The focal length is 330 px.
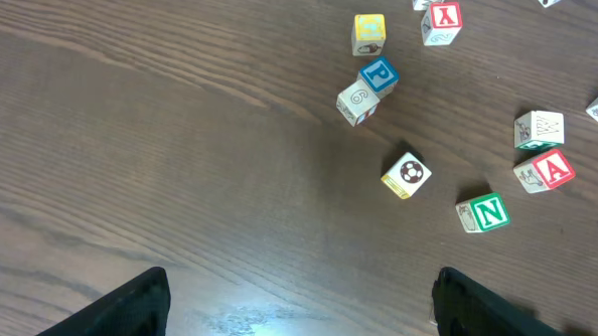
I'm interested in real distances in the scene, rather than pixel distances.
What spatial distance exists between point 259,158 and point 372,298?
178 millimetres

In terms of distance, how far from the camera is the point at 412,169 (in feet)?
0.997

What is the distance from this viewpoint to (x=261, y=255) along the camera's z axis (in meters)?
0.322

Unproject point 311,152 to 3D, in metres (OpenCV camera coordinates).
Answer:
(0.013, -0.016, 0.343)

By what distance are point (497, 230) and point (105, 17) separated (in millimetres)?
496

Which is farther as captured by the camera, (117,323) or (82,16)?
(82,16)

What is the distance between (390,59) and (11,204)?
437 mm

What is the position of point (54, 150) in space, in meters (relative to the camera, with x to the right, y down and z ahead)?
(-0.267, -0.019, 0.354)

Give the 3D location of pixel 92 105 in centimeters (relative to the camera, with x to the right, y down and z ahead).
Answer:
(-23.2, -7.1, 36.4)

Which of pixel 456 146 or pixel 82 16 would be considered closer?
pixel 456 146

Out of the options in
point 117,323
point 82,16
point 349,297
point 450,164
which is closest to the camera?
point 117,323

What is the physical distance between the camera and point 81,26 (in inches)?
15.24

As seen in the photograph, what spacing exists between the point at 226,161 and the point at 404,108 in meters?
0.198

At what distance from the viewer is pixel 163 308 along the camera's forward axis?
0.094 meters

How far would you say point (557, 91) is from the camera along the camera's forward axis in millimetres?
348

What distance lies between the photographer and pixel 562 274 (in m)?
0.307

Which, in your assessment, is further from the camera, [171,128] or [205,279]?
[171,128]

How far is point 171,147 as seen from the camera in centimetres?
34.9

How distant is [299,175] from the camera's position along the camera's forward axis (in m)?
0.338

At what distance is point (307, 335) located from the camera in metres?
0.304

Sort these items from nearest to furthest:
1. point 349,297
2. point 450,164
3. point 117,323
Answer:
point 117,323 → point 349,297 → point 450,164

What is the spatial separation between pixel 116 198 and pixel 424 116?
0.336 meters

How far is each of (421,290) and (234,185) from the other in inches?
8.28
